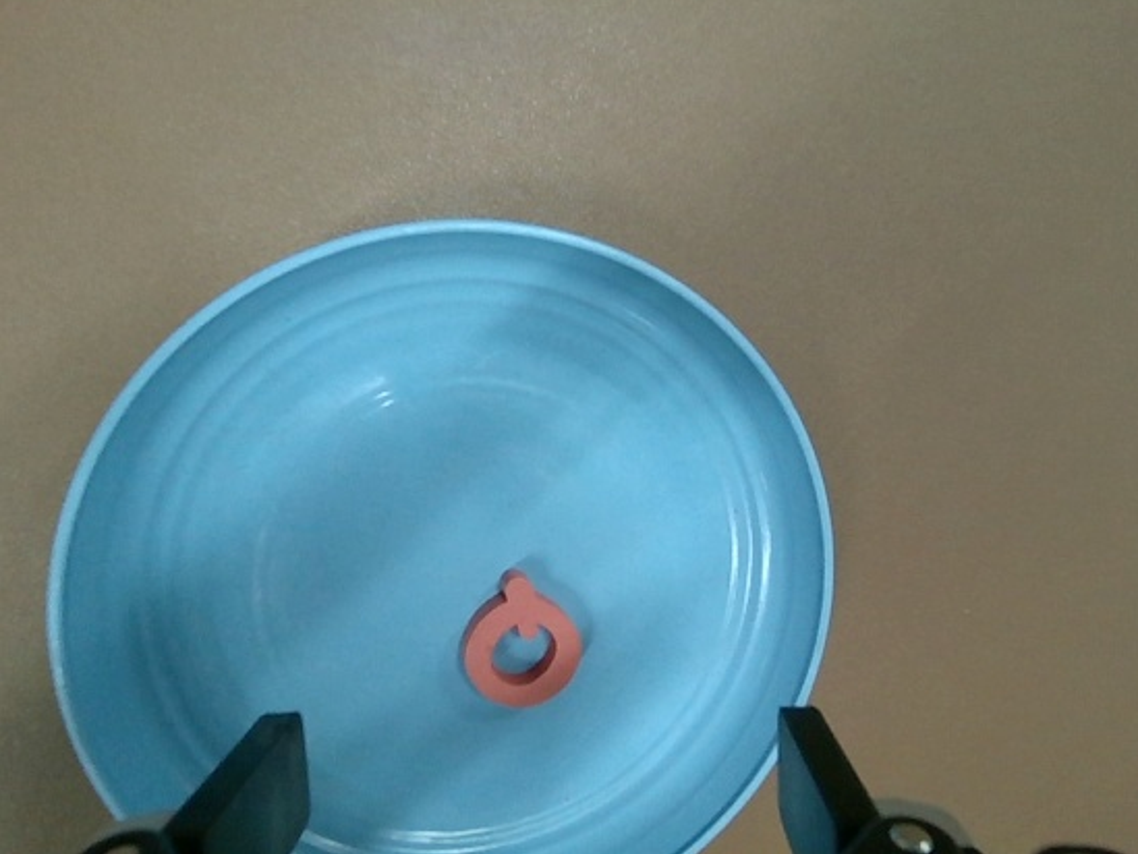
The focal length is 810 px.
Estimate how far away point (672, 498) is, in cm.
23.4
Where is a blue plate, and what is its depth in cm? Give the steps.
Position in the image: (303, 469)
Edges: (50, 572), (832, 572)
Span in pixels = 832 - 50 = 782 px
True span ≈ 19.4 cm
Distance = focal length × true span / span in pixels = 810 × 19.4 / 782 = 20.1 cm
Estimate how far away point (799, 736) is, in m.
0.14
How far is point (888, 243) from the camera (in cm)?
24.2
